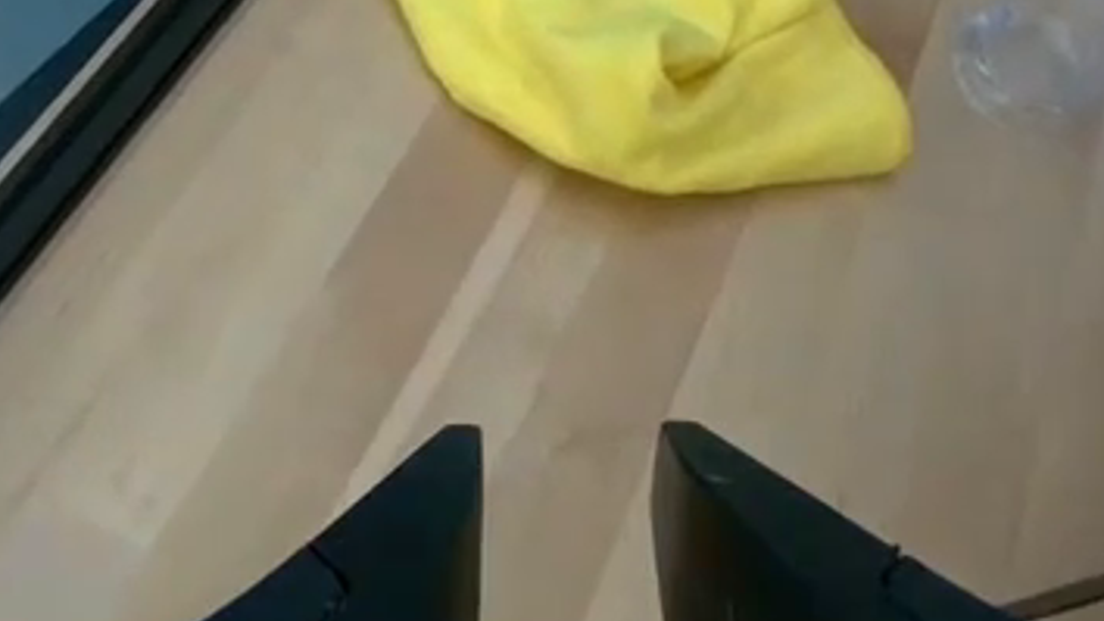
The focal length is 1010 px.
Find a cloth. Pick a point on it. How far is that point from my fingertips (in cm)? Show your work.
Where the fingertips would meet: pixel (574, 467), depth ≈ 11.0 cm
Cloth: pixel (647, 45), depth ≈ 39.1 cm
Ahead = object depth − fingertip depth = 39.1 − 11.0 = 28.1 cm
Right of the fingertips ≈ 5.4 cm
Down from the fingertips ≈ -11.4 cm
Total distance = √(ahead² + right² + down²) = √(28.1² + 5.4² + (-11.4)²) = 30.8 cm
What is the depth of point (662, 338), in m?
0.404
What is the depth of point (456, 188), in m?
0.422
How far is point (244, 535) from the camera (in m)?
0.349
